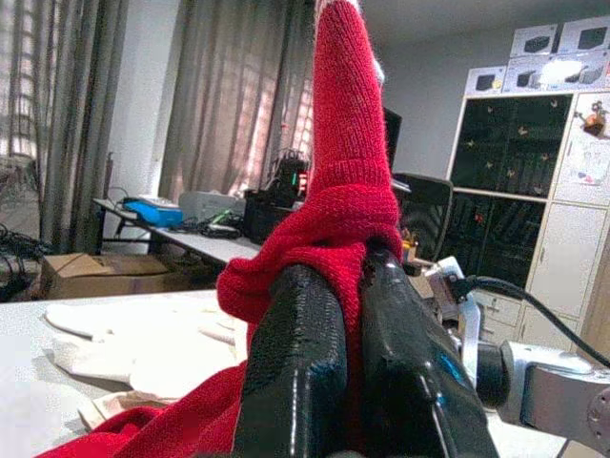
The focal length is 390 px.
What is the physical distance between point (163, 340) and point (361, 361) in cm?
49.2

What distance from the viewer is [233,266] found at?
0.105 meters

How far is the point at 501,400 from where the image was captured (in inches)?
11.15

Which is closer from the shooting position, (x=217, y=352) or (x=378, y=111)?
(x=378, y=111)

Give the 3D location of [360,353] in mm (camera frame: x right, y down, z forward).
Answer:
(9, 21, 65)

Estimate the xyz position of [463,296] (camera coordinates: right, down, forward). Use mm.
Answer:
(117, 49, 286)

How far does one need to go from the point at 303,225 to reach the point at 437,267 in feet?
0.751

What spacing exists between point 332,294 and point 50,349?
57.7cm

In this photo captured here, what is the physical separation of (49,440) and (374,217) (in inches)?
16.59

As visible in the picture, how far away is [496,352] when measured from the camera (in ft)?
0.969

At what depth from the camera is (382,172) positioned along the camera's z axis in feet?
0.313

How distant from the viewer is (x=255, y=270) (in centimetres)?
9.6

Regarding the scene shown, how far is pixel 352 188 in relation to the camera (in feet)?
0.291

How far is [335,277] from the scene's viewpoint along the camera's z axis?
0.238 ft

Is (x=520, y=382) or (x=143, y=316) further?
(x=143, y=316)

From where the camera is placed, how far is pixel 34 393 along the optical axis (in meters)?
0.416

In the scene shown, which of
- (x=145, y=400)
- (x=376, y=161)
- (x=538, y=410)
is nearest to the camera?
(x=376, y=161)

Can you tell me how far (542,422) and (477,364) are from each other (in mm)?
56

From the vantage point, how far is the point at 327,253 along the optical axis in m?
0.079

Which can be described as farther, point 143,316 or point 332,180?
point 143,316

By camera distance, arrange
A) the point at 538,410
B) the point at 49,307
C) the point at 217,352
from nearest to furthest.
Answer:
the point at 538,410, the point at 217,352, the point at 49,307

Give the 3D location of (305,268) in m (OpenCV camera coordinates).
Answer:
(0.000, 0.007, 0.076)

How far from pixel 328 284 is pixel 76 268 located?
55.19 inches
